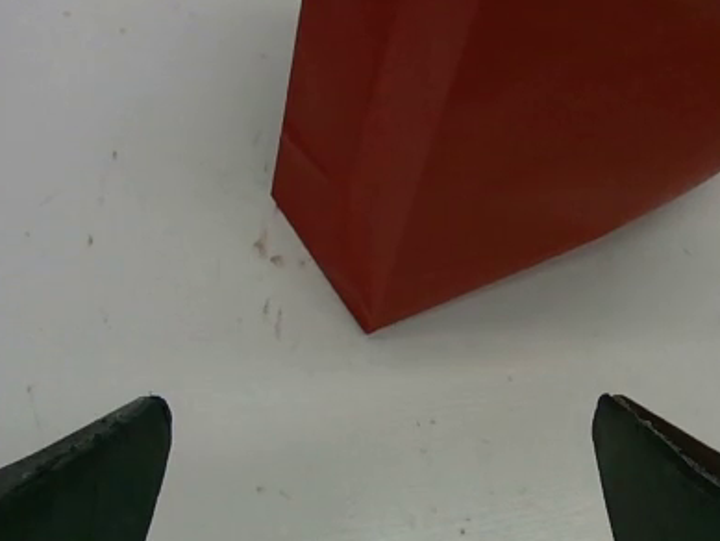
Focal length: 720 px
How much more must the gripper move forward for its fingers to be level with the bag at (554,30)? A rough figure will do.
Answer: Something like 15 centimetres.
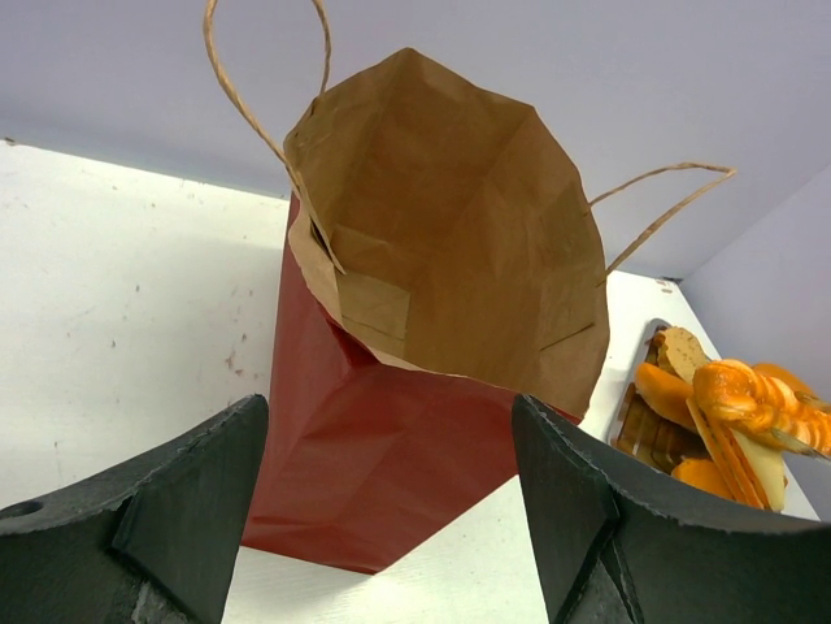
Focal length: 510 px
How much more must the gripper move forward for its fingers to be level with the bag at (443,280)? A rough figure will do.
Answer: Something like 30 centimetres.
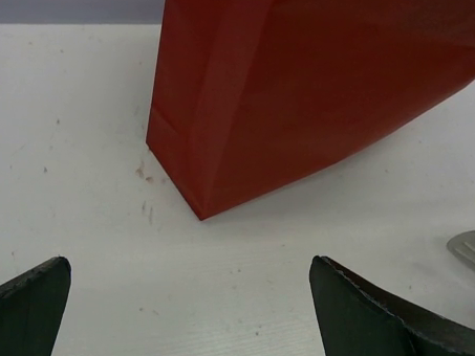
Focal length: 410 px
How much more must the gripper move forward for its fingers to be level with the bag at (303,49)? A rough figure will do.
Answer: Something like 15 centimetres.
